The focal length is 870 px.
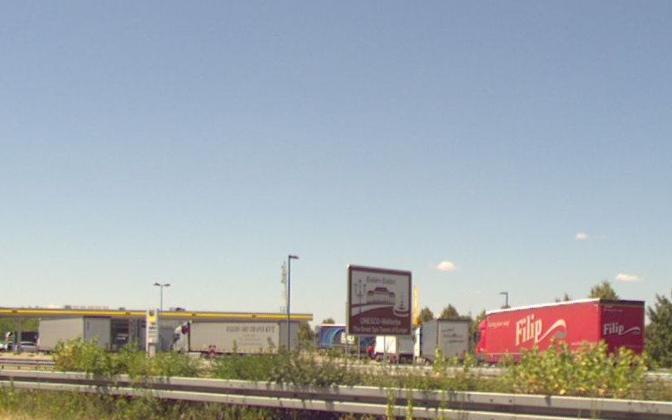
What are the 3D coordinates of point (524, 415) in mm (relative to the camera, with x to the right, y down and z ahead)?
(1822, 1924, 8182)

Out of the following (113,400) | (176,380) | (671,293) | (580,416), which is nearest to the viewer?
(580,416)

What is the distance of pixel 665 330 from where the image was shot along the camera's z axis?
5057 centimetres

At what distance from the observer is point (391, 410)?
9233 millimetres

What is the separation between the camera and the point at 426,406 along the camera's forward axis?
9045 millimetres

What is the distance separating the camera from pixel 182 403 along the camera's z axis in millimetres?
12654

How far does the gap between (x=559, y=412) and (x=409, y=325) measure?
29.7 metres

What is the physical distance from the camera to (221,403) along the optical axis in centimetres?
1128

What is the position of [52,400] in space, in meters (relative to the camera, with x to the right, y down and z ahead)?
(-4.57, 2.98, 13.82)

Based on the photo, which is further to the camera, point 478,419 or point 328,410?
point 328,410

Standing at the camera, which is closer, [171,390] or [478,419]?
[478,419]

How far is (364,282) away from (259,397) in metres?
25.1

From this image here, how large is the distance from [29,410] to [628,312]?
114 ft

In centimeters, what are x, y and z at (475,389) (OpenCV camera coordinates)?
(143, 178, 873)

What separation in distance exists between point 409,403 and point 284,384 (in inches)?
75.6

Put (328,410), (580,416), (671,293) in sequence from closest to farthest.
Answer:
(580,416) < (328,410) < (671,293)

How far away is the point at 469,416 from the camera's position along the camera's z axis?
8578 mm

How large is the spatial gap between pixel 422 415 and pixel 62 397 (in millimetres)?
7338

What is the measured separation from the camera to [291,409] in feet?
34.4

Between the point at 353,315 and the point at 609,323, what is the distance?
14.7 m

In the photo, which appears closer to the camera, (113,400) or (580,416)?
(580,416)

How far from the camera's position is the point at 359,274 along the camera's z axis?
35618 mm

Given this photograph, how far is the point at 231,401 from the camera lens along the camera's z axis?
11104 mm
